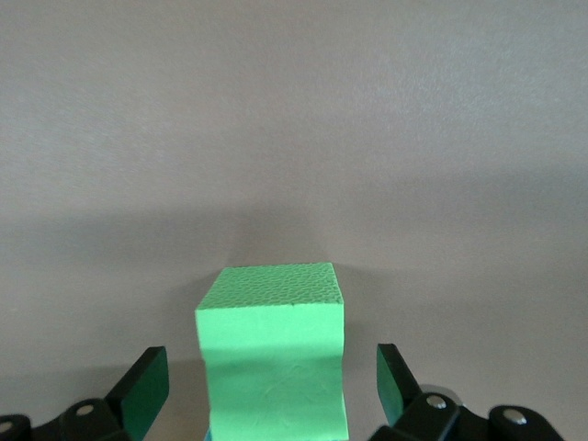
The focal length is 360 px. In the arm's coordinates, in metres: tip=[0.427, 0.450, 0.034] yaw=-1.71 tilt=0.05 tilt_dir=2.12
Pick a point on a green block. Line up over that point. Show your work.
Green block: at (273, 344)
Going straight down, the gripper lands at: (272, 351)
Error right in the image ≈ 0.004 m
Error up in the image ≈ 0.017 m
Image right, in the arm's axes = (cos(yaw), sin(yaw)) = (cos(-1.71), sin(-1.71)) = (-0.139, -0.990)
Image up, in the arm's axes = (-sin(yaw), cos(yaw)) = (0.990, -0.139)
Move = error right · image right + error up · image up = 0.004 · (-0.139, -0.990) + 0.017 · (0.990, -0.139) = (0.016, -0.006) m
New position = tip + move = (0.427, 0.450) + (0.016, -0.006) = (0.443, 0.444) m
Distance to move = √(0.016² + (-0.006)²) = 0.017 m
Lined up already (within 0.02 m)? 0.017 < 0.02, so yes
